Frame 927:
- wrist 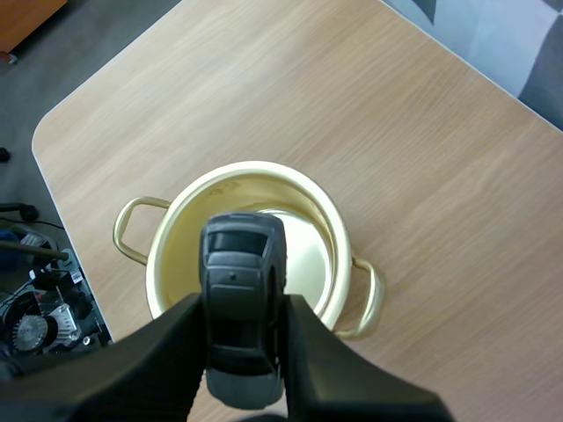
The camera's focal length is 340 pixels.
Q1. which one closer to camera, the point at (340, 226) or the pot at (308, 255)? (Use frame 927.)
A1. point at (340, 226)

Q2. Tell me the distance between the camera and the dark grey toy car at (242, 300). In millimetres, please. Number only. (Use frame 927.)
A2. 102

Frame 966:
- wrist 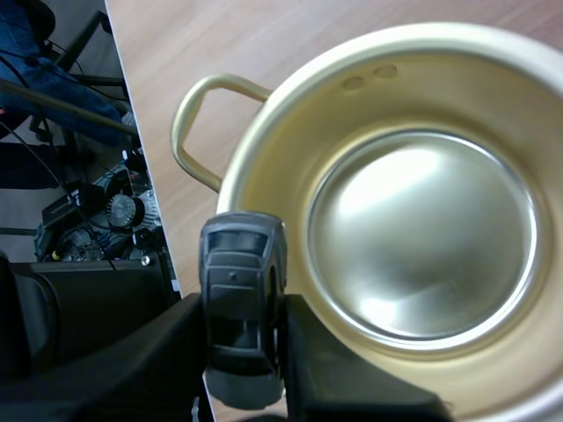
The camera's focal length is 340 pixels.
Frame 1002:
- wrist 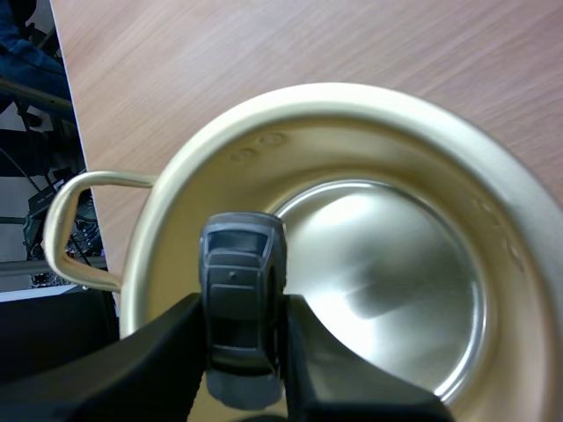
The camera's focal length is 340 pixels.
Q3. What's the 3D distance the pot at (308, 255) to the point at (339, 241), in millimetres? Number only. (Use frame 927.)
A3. 79

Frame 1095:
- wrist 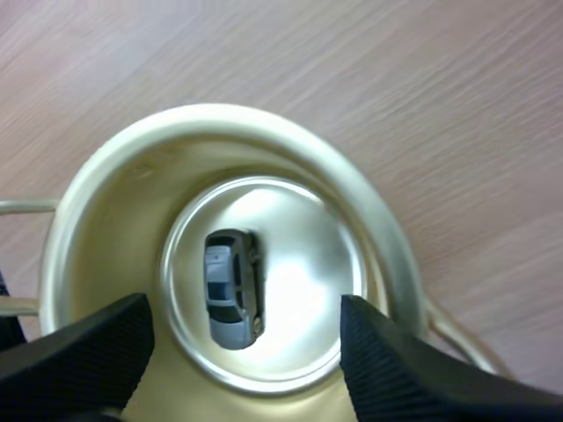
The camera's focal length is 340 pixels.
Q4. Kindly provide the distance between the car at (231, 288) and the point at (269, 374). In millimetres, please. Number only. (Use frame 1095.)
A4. 61

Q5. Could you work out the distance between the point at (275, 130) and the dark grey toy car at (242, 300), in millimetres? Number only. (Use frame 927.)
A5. 289

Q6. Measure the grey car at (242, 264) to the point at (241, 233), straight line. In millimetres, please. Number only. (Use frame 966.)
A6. 10

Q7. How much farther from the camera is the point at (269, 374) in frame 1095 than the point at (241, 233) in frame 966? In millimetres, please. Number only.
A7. 87

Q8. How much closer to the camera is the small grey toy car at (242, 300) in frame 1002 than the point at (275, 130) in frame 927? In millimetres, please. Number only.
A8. 265

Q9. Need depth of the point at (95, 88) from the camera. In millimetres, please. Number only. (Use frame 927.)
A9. 466

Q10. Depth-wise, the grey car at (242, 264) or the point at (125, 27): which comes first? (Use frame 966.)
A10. grey car at (242, 264)

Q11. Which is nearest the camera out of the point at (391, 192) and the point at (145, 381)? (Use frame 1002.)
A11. point at (145, 381)

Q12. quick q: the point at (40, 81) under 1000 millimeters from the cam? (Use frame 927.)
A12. No.

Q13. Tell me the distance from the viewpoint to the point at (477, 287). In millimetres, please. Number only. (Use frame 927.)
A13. 275

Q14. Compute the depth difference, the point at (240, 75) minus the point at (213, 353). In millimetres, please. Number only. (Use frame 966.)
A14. 150

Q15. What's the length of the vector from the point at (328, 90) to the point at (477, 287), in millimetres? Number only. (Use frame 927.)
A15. 238

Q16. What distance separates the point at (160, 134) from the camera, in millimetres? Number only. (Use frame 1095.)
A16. 126

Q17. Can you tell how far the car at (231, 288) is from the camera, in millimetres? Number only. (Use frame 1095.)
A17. 169

